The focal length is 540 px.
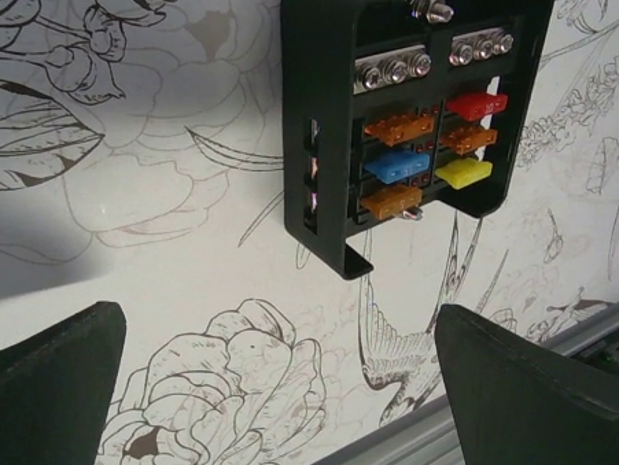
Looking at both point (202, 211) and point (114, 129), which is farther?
point (202, 211)

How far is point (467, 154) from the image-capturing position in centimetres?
20.6

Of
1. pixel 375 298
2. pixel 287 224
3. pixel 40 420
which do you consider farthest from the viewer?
pixel 375 298

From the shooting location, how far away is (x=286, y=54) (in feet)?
0.524

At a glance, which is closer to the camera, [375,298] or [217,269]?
[217,269]

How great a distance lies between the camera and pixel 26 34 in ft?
0.391

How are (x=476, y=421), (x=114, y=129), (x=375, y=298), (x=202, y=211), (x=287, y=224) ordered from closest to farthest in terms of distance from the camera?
(x=476, y=421)
(x=114, y=129)
(x=202, y=211)
(x=287, y=224)
(x=375, y=298)

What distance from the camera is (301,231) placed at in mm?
187

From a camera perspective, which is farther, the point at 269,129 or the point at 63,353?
the point at 269,129

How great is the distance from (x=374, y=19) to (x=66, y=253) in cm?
11.0

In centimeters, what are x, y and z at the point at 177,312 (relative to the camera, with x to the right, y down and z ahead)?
(-4.6, 2.8, 18.4)

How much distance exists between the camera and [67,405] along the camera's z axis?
0.357ft

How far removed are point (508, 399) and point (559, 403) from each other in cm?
2.0

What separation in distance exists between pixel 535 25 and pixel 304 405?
0.190m

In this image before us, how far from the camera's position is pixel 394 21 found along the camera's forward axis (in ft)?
0.528

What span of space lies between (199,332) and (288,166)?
6.9 cm

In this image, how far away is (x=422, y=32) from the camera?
0.529ft

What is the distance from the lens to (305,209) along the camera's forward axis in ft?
0.592

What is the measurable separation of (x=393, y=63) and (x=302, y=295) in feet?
0.339

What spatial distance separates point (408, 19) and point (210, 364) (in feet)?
0.461

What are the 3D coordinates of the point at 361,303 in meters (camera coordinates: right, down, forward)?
(0.024, 0.033, 0.251)

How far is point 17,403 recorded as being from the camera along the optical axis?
0.088 m

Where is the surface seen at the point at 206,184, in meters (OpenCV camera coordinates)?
(-0.032, -0.015, 0.168)
